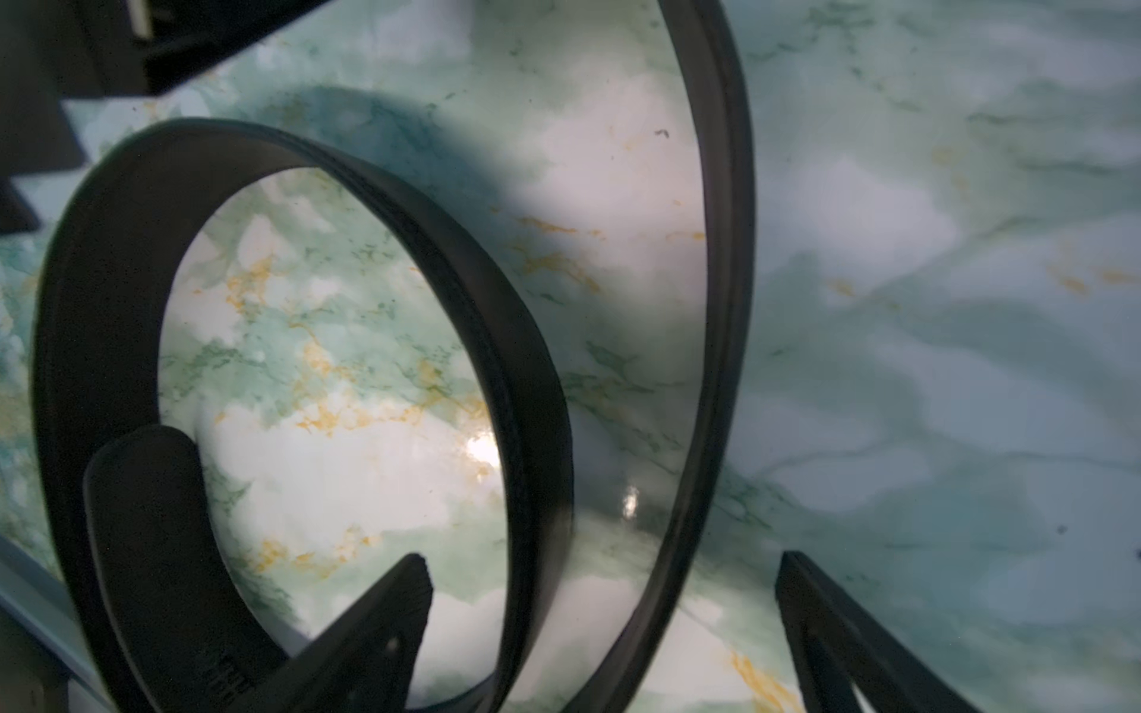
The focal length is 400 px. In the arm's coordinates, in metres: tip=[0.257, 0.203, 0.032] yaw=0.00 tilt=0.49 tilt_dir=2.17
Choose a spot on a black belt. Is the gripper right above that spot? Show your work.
Black belt: pixel (180, 644)
Spot straight below the gripper: (616, 526)
Gap right in the picture ~ -0.169 m
Gap up in the picture ~ -0.062 m
Picture right, in the arm's axes = (cos(yaw), sin(yaw)) = (cos(0.00), sin(0.00)) = (1.000, 0.000)
Picture up, in the arm's axes = (-sin(yaw), cos(yaw)) = (0.000, 1.000)
Move = gap right * picture right + gap up * picture up = -0.169 * (1.000, 0.000) + (-0.062) * (0.000, 1.000) = (-0.169, -0.062) m
Target = tip + move = (0.257, 0.203) + (-0.169, -0.062) = (0.088, 0.141) m
Length of the move = sqrt((-0.169)**2 + (-0.062)**2) = 0.180 m
Lined up (within 0.02 m)? 0.180 >= 0.02, so no
